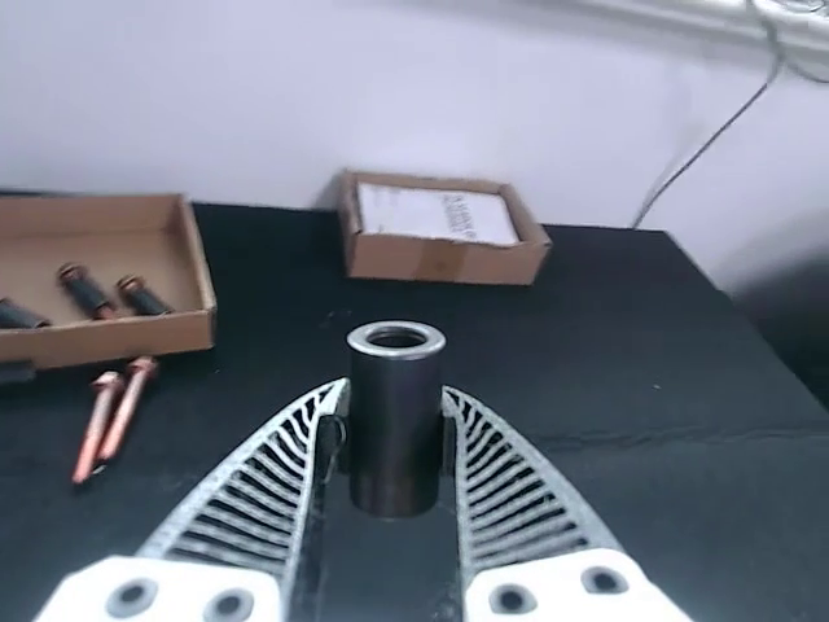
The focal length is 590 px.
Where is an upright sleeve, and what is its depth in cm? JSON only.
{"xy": [395, 429], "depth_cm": 12.2}
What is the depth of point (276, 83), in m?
0.518
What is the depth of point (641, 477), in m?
0.432
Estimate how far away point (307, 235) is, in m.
0.582
